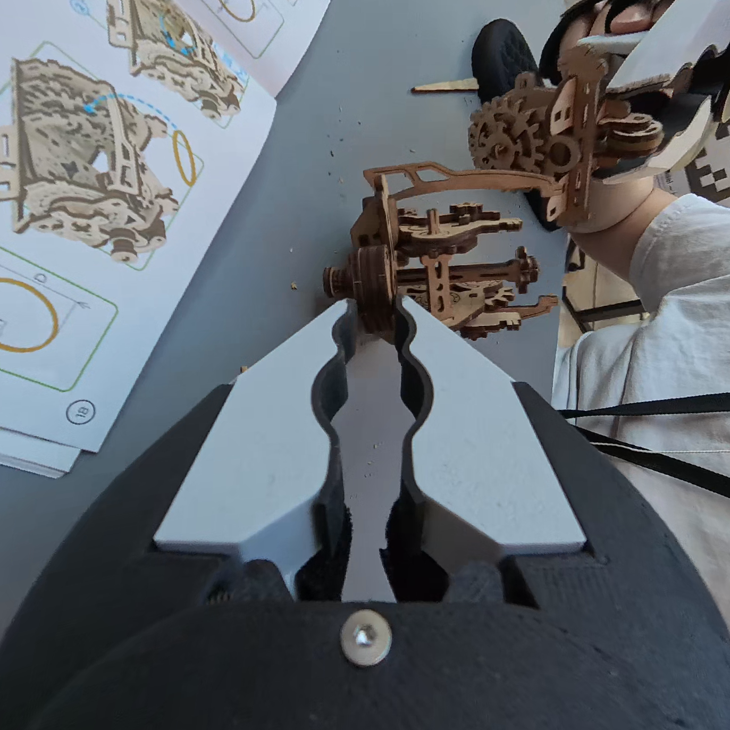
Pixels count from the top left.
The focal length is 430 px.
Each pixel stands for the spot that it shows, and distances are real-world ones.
the spot at [402, 536] → the spot at [453, 261] length ... 0.160 m
the spot at [453, 261] z-depth ... 0.262 m
d(the spot at [86, 21], the spot at [1, 317]) ... 0.083 m
measured depth of the spot at [312, 470] ... 0.077 m
extra depth of the spot at [377, 482] over the spot at [1, 317] ... 0.094 m
distance from the spot at [377, 482] to the spot at [162, 423] ... 0.100 m
camera-to-spot at [402, 536] distance ... 0.197 m
estimated depth of the spot at [86, 21] ... 0.113 m
